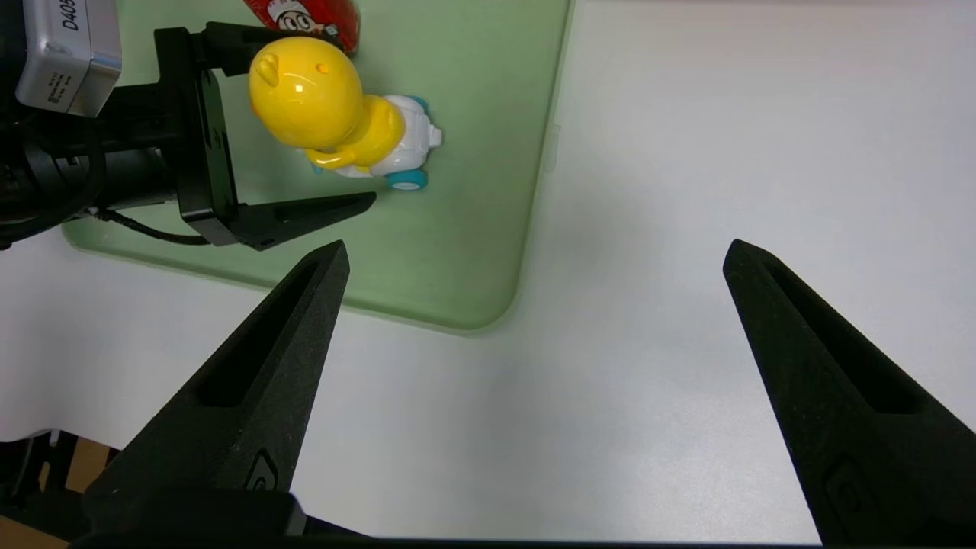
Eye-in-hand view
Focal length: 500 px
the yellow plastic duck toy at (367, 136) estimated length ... 11 centimetres
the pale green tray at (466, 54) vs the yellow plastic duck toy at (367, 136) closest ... the yellow plastic duck toy
